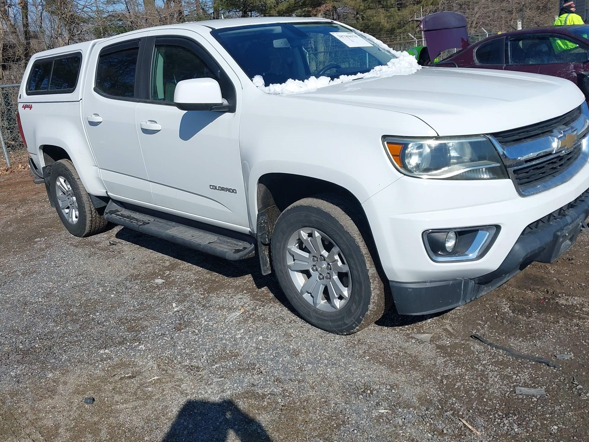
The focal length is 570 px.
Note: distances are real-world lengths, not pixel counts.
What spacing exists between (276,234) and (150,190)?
5.17 ft

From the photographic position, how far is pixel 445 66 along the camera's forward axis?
9.48m

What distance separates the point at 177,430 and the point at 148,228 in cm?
216

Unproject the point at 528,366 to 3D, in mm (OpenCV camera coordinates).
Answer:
(1284, 797, 3156)

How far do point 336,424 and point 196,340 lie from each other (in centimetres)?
133

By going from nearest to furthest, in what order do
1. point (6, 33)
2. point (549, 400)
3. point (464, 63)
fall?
1. point (549, 400)
2. point (464, 63)
3. point (6, 33)

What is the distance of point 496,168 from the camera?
2953mm

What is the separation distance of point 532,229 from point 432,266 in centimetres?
61

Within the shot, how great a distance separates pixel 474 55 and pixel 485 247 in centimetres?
688

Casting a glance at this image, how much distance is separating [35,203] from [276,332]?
596cm

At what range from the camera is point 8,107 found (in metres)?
12.8

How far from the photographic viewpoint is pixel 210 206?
167 inches

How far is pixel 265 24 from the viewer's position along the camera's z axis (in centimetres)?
448

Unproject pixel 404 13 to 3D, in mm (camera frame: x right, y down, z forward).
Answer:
(4248, -8046, 22081)

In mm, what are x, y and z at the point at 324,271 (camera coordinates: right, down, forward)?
(187, 311, 3526)

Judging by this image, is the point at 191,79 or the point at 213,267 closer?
the point at 191,79

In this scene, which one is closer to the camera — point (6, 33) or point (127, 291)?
point (127, 291)

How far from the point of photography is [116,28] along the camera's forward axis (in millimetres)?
15976

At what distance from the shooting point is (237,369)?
11.4 feet

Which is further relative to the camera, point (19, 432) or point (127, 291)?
point (127, 291)

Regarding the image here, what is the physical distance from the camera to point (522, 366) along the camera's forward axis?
3158 millimetres

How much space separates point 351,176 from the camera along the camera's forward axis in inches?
122

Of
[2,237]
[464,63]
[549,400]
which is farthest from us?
[464,63]
